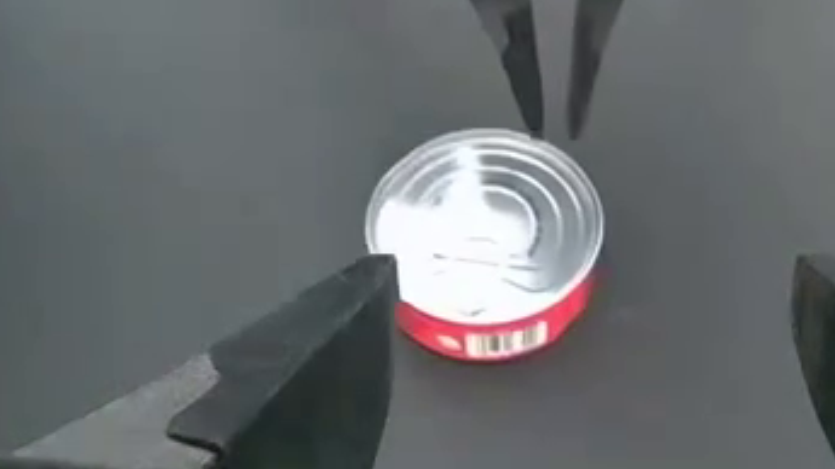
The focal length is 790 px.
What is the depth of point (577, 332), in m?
0.30
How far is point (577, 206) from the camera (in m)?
0.29
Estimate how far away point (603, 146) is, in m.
0.36
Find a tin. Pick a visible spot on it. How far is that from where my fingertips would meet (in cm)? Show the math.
Where the fingertips would meet: pixel (589, 303), depth ≈ 11.0 cm
Tin: pixel (487, 206), depth ≈ 29.8 cm
Forward = object depth − fingertip depth = 29.8 − 11.0 = 18.8 cm
Right of the fingertips ≈ -2.1 cm
Down from the fingertips ≈ -0.4 cm
Total distance = √(forward² + right² + down²) = √(18.8² + (-2.1)² + (-0.4)²) = 18.9 cm
